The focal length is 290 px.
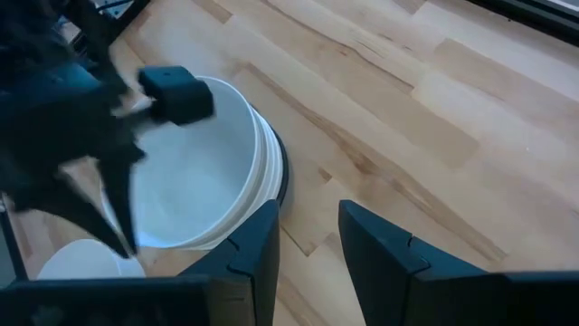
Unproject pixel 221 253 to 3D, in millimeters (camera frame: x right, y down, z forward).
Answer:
(-15, 20, 66)

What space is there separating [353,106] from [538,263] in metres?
0.24

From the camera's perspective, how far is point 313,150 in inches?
14.76

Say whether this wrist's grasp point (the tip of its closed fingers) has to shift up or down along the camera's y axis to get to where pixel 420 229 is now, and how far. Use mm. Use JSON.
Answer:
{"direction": "down", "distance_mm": 53}

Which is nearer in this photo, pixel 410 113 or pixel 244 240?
pixel 244 240

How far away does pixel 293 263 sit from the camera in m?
0.34

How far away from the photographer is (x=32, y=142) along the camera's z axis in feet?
0.51

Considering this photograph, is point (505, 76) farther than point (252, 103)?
No

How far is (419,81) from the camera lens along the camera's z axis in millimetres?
355

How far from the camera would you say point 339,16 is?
0.42 meters

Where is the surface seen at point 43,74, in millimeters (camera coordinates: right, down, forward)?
(-123, -43, 146)

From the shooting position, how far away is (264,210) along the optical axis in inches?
3.67

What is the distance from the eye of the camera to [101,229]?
7.86 inches

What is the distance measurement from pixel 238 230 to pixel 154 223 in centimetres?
24.5

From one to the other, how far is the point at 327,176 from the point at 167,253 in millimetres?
242

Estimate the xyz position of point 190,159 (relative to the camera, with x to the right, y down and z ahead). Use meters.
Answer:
(-0.110, -0.002, 0.332)

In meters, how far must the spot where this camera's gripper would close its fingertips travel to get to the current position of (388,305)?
0.04

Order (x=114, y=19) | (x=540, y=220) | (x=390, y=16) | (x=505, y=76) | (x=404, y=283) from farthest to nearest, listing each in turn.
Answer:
(x=114, y=19) > (x=390, y=16) > (x=505, y=76) > (x=540, y=220) > (x=404, y=283)

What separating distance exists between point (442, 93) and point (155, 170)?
333 millimetres

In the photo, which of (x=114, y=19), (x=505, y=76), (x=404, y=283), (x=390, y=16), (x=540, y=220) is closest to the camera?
(x=404, y=283)

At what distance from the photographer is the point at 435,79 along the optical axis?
1.145 feet

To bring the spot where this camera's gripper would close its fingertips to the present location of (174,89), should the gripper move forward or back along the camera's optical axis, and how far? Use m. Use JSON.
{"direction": "forward", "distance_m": 0.090}

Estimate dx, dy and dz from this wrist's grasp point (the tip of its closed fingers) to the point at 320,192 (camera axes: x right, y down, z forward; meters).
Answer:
(0.028, 0.019, 0.247)

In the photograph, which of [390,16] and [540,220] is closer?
[540,220]

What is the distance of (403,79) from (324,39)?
0.13m

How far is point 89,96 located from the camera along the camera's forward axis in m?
0.14

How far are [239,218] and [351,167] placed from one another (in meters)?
0.16
